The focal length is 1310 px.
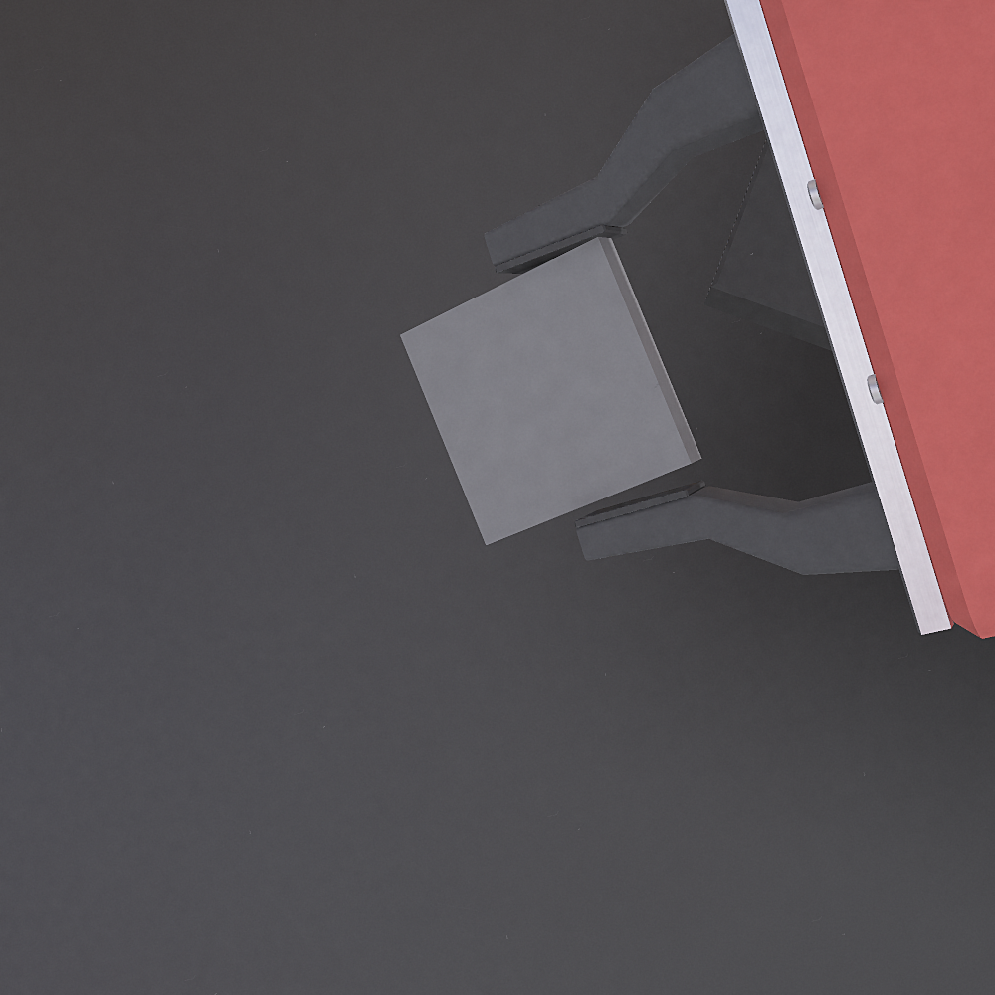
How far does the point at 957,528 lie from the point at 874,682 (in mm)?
1028

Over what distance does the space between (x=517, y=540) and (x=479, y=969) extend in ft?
1.253

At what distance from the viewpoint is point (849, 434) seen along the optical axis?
1.237 meters

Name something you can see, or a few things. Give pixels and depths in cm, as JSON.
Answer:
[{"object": "tile", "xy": [550, 392], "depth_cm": 25.2}]

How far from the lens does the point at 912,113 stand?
208mm

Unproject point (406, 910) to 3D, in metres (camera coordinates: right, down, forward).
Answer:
(-0.080, 0.365, 1.162)

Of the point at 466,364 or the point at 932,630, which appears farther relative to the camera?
the point at 466,364

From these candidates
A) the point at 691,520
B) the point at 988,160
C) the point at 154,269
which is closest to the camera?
the point at 988,160

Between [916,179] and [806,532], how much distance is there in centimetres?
6.3

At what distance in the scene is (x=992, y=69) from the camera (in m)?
0.202

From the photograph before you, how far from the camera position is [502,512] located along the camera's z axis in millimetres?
260

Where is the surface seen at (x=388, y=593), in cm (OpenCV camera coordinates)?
(-10.1, 8.9, 121.6)

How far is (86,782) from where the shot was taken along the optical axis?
118.8 centimetres

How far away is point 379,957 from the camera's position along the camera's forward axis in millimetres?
1155

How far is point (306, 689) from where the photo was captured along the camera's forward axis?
47.26 inches

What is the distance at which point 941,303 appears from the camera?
8.28 inches

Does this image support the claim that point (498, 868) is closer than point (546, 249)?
No
